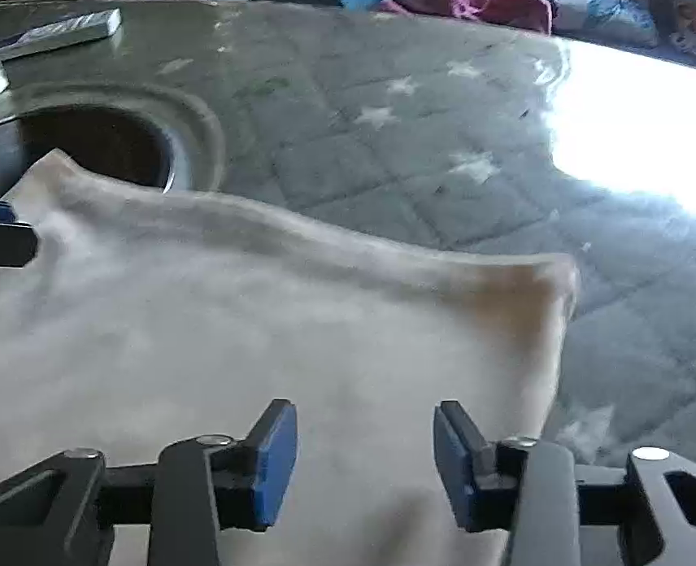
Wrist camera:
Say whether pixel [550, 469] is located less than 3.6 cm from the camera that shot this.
no
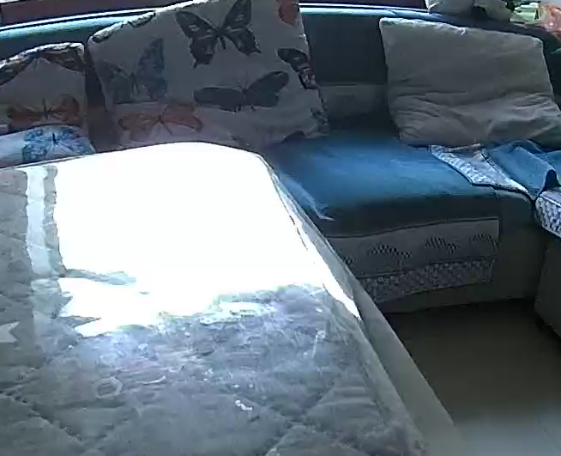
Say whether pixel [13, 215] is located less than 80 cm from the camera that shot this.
yes
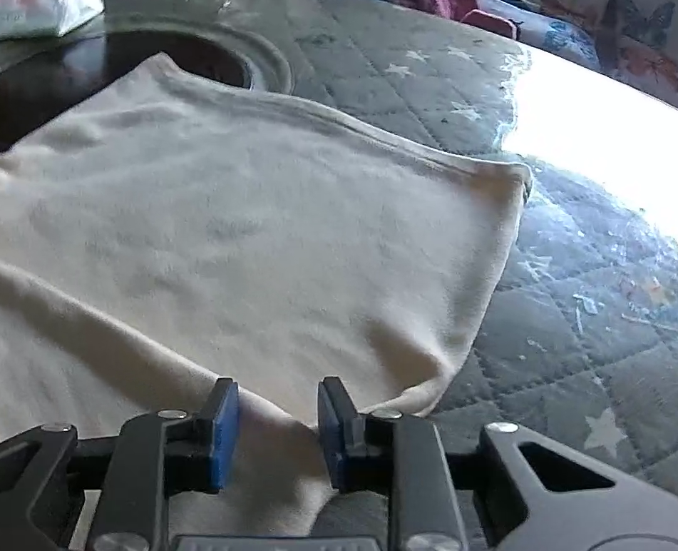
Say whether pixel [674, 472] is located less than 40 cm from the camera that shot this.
yes
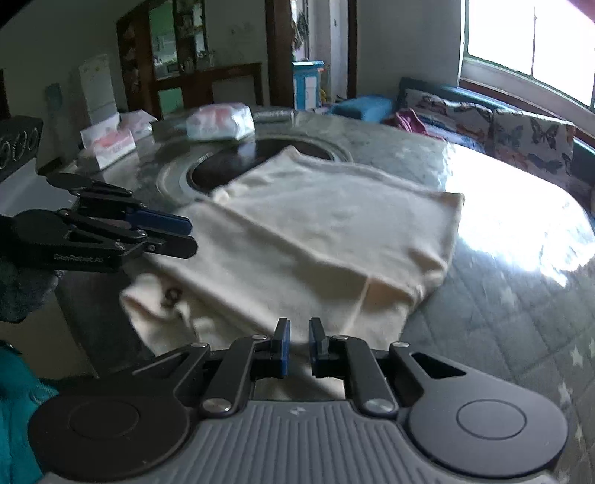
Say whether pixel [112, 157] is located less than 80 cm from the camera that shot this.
yes
